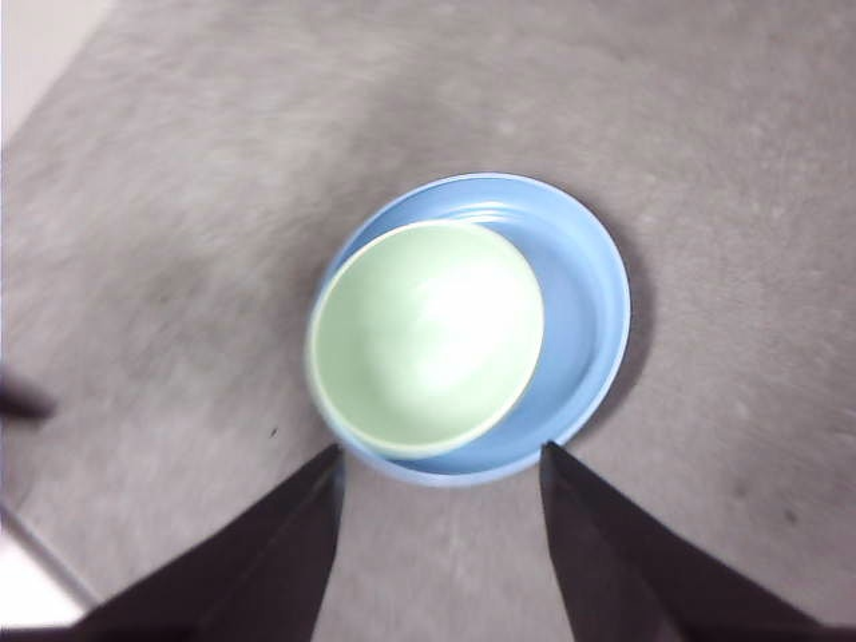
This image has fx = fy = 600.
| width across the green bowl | 13.8 cm. |
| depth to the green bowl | 38.4 cm. |
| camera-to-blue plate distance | 37.3 cm. |
